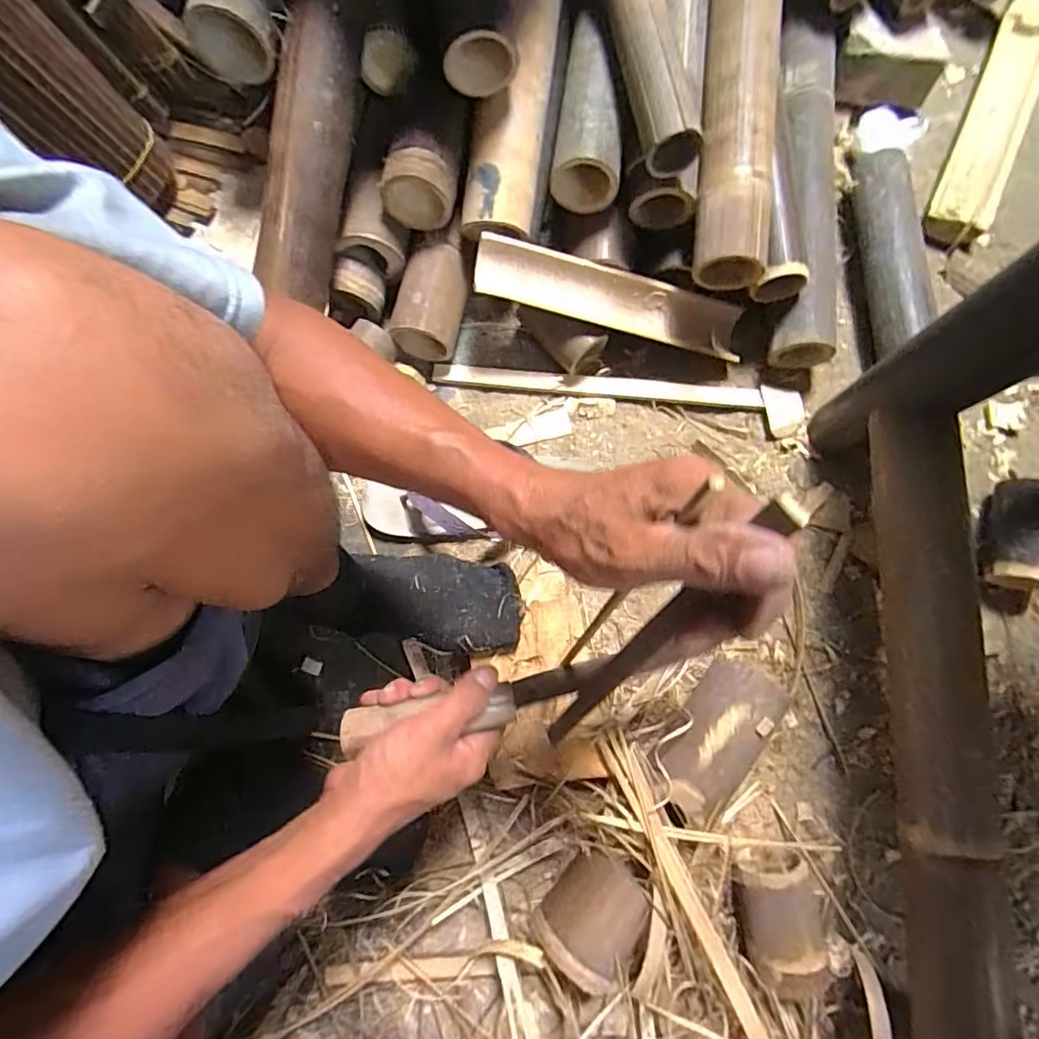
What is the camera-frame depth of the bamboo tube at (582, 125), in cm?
53.6
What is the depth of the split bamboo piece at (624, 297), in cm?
57.7
